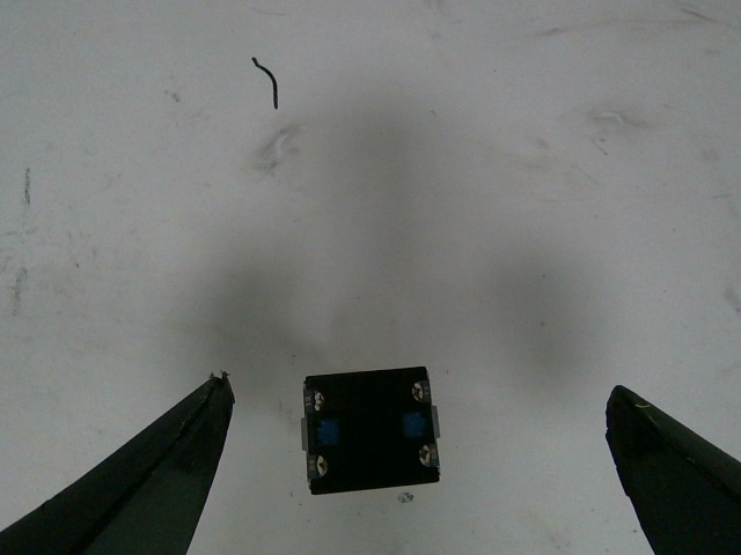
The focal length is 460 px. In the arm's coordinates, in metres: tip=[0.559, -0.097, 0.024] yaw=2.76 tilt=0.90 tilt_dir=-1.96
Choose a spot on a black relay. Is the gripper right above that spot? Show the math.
Black relay: at (372, 429)
Going straight down, the gripper lands at: (403, 393)
Gap right in the image ≈ -0.008 m
Gap up in the image ≈ -0.010 m
Image right, in the arm's axes = (cos(yaw), sin(yaw)) = (cos(2.76), sin(2.76)) = (-0.928, 0.372)
Image up, in the arm's axes = (-sin(yaw), cos(yaw)) = (-0.372, -0.928)
Move = gap right * image right + gap up * image up = -0.008 * (-0.928, 0.372) + (-0.010) * (-0.372, -0.928) = (0.011, 0.006) m
Target = tip + move = (0.559, -0.097) + (0.011, 0.006) = (0.570, -0.091) m
Distance to move = sqrt(0.011^2 + 0.006^2) = 0.013 m
Lined up (within 0.02 m)? 0.013 < 0.02, so yes
